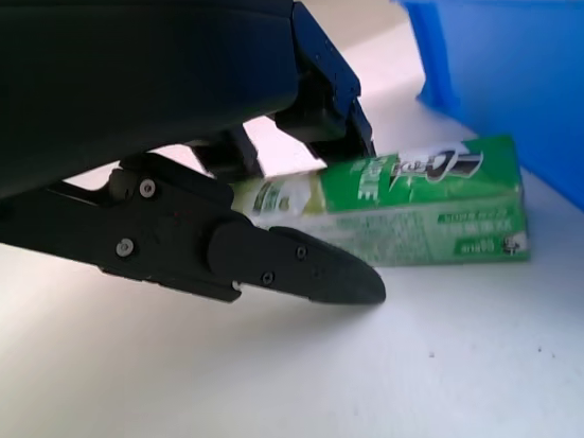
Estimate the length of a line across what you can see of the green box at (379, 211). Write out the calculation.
Actual span ≈ 3.5 cm
Edge pixels: (374, 158), (385, 265)
Apparent span = √((385 - 374)² + (265 - 158)²) = 108 px
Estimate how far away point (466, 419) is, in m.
0.091
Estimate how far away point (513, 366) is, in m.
0.096
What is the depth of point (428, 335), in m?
0.111
